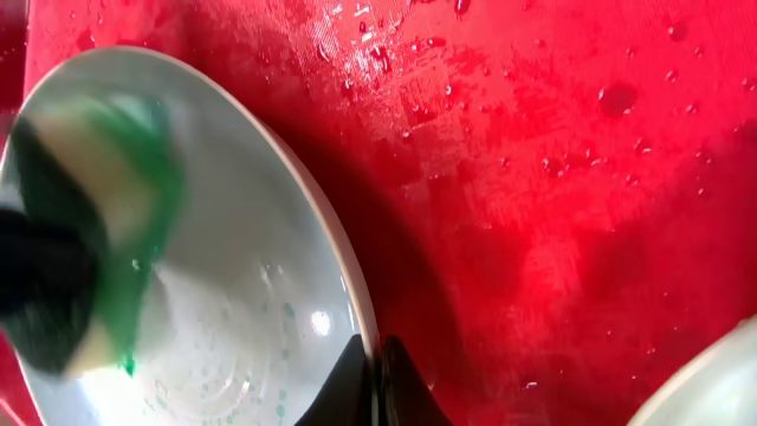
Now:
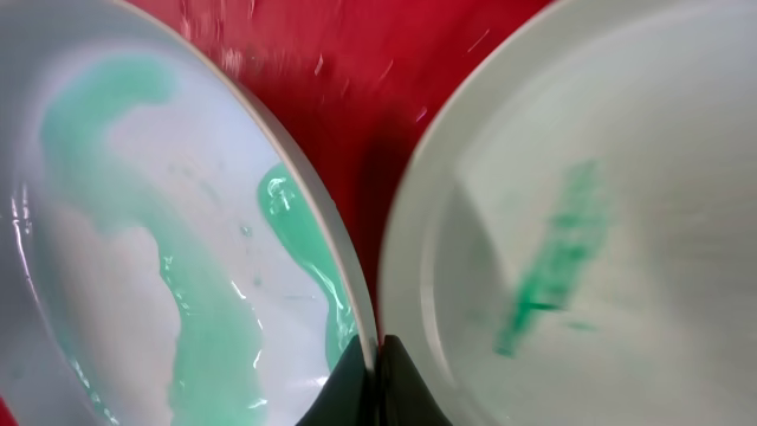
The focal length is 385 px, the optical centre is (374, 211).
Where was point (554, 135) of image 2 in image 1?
out of view
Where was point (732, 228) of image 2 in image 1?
out of view
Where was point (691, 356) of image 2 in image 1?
out of view
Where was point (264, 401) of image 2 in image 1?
out of view
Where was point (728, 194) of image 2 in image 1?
out of view
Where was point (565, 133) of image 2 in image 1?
out of view
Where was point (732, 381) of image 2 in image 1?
out of view
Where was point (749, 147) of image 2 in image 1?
out of view
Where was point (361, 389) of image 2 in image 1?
on the gripper
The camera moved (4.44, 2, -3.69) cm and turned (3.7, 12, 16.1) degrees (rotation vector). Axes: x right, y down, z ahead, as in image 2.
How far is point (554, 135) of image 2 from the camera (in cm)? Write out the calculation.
Same point in image 1: out of view, so can't triangulate
Estimated depth ≈ 10.8 cm
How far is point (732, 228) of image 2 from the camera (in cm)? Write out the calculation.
Same point in image 1: out of view, so can't triangulate
Estimated depth ≈ 10.4 cm
